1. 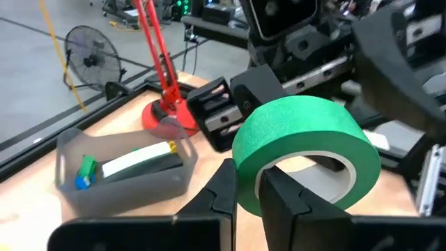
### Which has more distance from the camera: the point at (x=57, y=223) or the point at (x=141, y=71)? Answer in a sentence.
For the point at (x=141, y=71) versus the point at (x=57, y=223), the deeper object is the point at (x=141, y=71).

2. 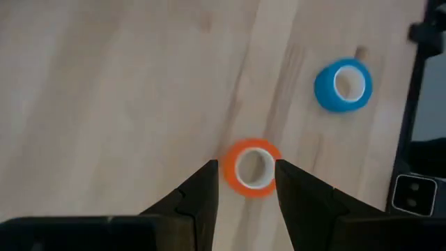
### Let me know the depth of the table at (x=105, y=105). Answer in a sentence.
From the viewpoint of this photo, the table at (x=105, y=105) is 0.24 m away.

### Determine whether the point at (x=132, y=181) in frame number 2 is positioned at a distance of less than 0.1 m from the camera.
No.

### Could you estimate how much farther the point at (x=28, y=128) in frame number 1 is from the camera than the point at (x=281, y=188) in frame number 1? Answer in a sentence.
With the point at (x=281, y=188) in frame number 1 set to zero depth, the point at (x=28, y=128) in frame number 1 sits at 1.58 m.

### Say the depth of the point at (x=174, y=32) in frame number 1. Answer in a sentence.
Judging by eye, the point at (x=174, y=32) in frame number 1 is 4.13 m from the camera.

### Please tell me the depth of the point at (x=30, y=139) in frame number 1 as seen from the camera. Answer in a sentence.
The point at (x=30, y=139) in frame number 1 appears at a camera distance of 1.57 m.

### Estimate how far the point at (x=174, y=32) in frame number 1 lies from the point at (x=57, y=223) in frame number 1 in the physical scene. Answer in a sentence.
Taking depth into account, the point at (x=57, y=223) in frame number 1 and the point at (x=174, y=32) in frame number 1 are 4.36 m apart.

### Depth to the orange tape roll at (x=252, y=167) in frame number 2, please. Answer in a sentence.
Looking through the camera, the orange tape roll at (x=252, y=167) in frame number 2 is about 0.26 m away.

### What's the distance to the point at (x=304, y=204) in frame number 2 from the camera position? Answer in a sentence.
The point at (x=304, y=204) in frame number 2 has a depth from the camera of 0.07 m.

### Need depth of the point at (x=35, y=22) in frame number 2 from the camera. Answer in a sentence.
The point at (x=35, y=22) in frame number 2 has a depth from the camera of 0.23 m.

